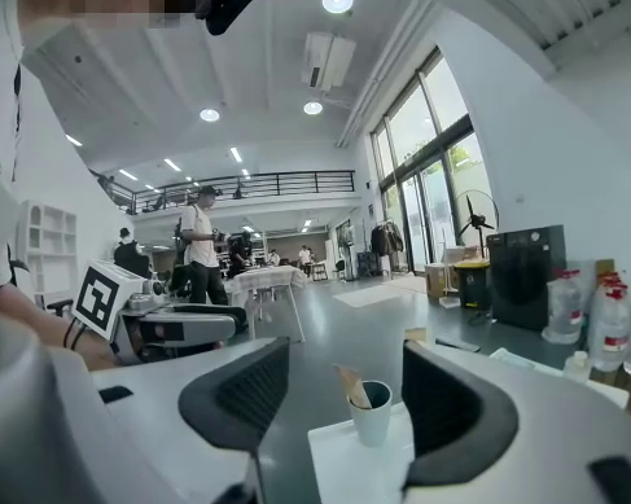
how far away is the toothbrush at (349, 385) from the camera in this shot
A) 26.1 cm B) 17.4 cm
A
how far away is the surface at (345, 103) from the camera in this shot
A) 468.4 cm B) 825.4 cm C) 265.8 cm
A
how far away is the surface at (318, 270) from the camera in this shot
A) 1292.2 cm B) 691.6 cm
B
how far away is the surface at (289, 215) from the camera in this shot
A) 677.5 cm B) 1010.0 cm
A
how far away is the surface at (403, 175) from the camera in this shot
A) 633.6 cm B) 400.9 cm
B
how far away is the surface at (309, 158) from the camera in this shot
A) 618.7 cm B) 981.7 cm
A
